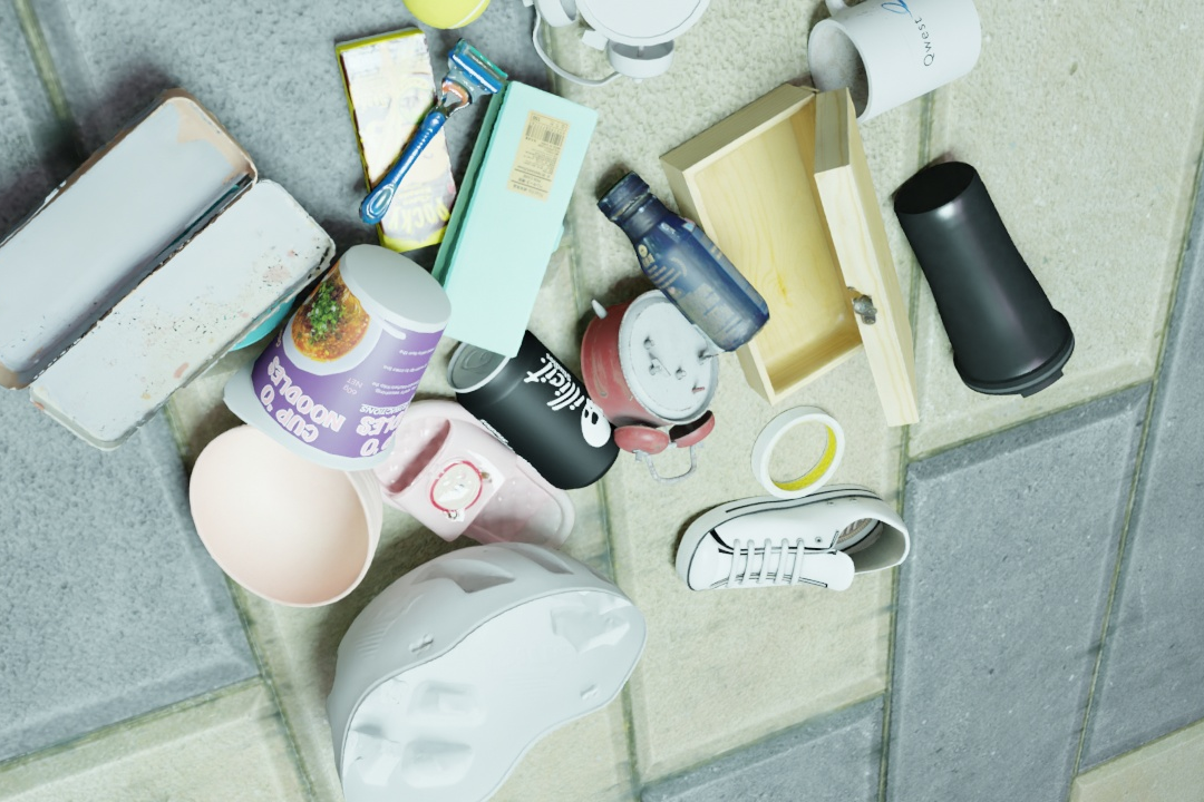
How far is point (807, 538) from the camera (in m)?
0.959
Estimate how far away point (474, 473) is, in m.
0.834
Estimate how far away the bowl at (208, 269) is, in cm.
70.4
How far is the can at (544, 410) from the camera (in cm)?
83.1
